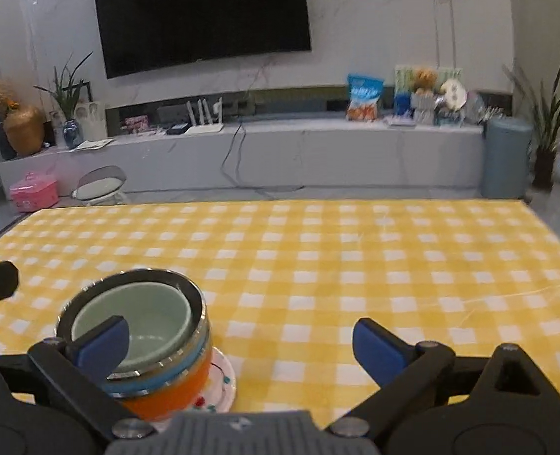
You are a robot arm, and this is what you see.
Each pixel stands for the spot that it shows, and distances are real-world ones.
Measured point to point, the spot at pixel <127, 160> and the spot at pixel <359, 6> are 4.8 feet apart.
The z-distance from the camera to the spot at pixel <297, 52> is 5.5 feet.
The depth at the spot at pixel <268, 223> is 2.0 feet.
Seen from the camera, the spot at pixel <359, 6> lies at a depth of 5.2 feet.
A string stretched from the spot at pixel <297, 52> to the spot at pixel <267, 74> would measure 0.7 feet.
Relative to the camera, the spot at pixel <62, 132> sits at a depth of 6.7 feet.
